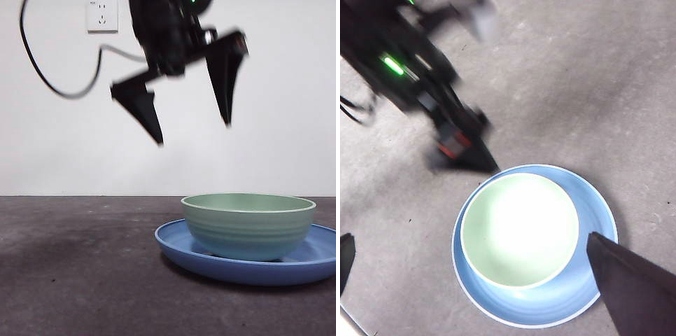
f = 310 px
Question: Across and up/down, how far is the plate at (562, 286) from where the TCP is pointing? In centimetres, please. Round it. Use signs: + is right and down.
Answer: +10, +18

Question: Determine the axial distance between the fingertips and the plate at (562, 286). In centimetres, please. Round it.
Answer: 18

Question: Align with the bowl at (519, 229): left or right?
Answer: right

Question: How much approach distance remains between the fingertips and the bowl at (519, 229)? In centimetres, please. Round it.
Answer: 25

